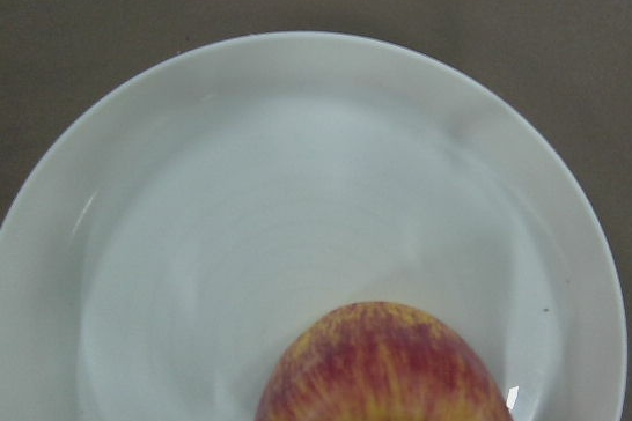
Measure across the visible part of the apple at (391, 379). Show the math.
Real size ~ 5.7 cm
Opposite edges: (270, 379), (492, 379)
Size in the image = 492 - 270 = 222 px
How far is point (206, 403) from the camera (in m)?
0.168
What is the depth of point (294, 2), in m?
0.173
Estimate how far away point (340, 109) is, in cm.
16.8
